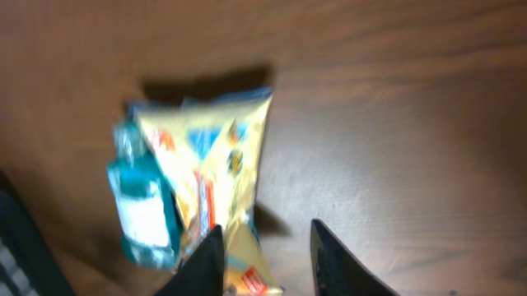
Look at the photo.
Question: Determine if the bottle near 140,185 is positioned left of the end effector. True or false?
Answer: True

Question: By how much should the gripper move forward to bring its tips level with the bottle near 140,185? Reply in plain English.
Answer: The forward offset of the bottle near 140,185 from the gripper's fingertips along the gripper's pointing direction is 0.158 m.

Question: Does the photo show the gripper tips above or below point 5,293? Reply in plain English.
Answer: In the photo, the gripper tips are above point 5,293.

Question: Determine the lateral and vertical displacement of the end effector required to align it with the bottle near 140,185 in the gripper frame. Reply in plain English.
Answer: To line the gripper up with the bottle near 140,185 in its own frame, it should move 0.124 m to the left and 0.077 m down.

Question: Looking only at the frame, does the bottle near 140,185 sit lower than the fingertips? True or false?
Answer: False.

